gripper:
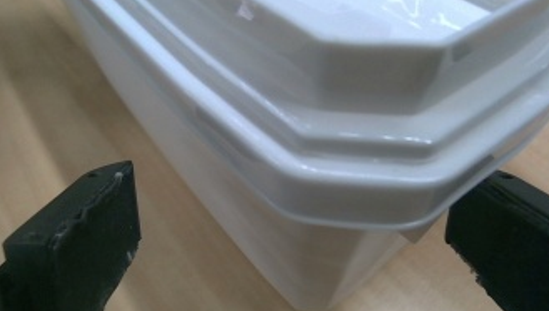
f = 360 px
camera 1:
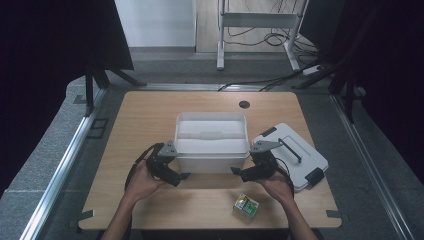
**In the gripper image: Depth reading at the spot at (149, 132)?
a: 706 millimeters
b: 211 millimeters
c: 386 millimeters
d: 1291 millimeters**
b

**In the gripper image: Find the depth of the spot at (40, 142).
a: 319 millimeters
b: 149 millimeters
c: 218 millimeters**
c

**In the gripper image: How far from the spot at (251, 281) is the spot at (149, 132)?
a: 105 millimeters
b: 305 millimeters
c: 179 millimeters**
a

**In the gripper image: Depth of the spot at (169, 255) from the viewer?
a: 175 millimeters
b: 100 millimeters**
a

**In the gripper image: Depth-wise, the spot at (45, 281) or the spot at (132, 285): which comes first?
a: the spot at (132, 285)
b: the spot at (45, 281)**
b

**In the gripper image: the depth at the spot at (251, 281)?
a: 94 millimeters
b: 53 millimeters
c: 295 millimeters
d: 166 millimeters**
d

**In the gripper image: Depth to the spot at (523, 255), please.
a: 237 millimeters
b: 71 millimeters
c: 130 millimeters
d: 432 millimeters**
b

